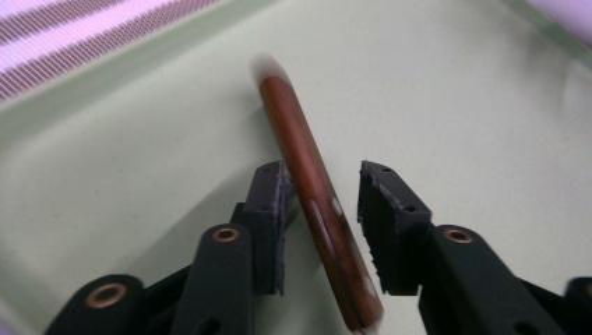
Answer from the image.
closer to camera: pixel (503, 103) or pixel (355, 180)?
pixel (355, 180)
Let me know the depth of pixel (432, 286).
67 mm
What's the camera depth reading for pixel (249, 257)?
60 mm
What's the camera depth reading for pixel (42, 316)?
77 mm
Relative to pixel (256, 158), how far back does pixel (373, 141) sit?
25 mm
So how far is pixel (503, 103) from pixel (355, 180)?
141 mm
